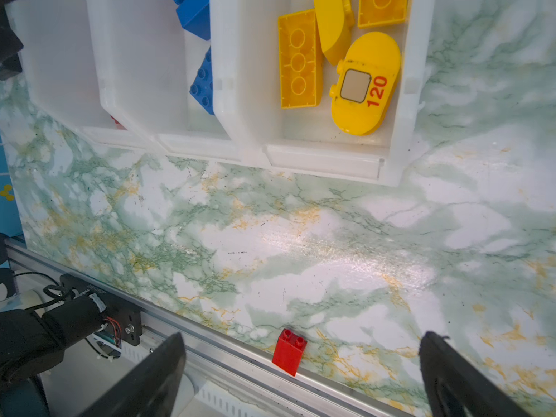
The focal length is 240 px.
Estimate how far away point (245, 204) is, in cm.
27.1
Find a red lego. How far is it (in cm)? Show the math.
Location: (290, 346)
Edges: (282, 368), (295, 334)
Size in pixels = √((295 - 282)² + (368 - 334)²) = 36 px
Actual size ≈ 4.0 cm
Distance from the camera = focal length · actual size / size in pixels = 240 · 4.0 / 36 = 26.7 cm
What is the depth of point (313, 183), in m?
0.236
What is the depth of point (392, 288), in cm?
23.0
